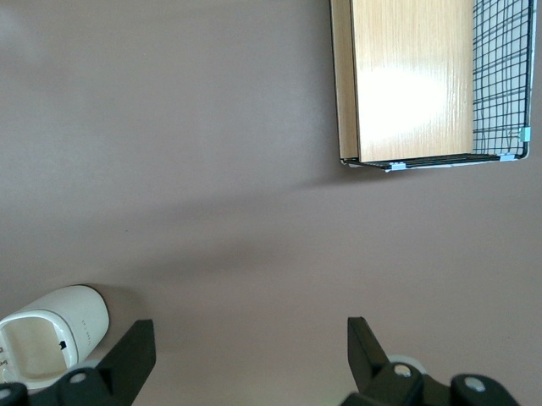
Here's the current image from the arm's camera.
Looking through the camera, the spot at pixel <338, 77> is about fifty-seven centimetres away.
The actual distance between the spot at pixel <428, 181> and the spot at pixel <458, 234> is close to twelve centimetres.
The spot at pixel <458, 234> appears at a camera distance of sixty-two centimetres.
